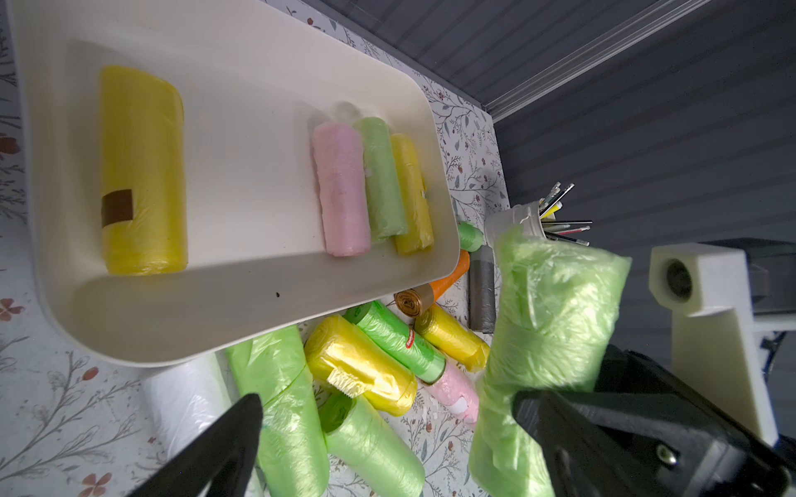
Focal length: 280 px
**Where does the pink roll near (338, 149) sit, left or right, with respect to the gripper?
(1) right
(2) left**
(2)

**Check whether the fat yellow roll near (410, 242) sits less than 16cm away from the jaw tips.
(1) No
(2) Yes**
(1)

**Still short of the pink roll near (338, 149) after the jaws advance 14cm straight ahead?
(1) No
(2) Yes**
(2)

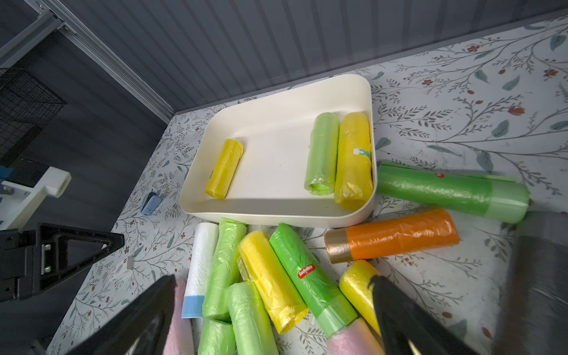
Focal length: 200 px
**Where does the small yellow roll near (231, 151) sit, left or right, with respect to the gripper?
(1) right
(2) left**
(2)

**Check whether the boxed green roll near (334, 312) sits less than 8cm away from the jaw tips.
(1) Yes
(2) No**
(2)

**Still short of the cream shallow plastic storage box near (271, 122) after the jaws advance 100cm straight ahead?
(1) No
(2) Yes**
(1)

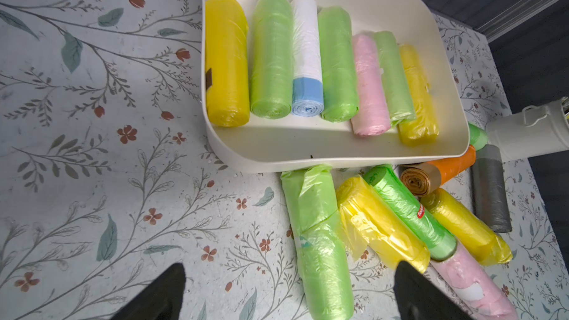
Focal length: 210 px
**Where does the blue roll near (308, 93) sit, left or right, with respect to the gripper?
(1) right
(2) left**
(1)

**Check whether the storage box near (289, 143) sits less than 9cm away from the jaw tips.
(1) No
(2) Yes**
(1)

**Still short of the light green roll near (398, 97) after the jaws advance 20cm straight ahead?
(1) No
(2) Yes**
(2)

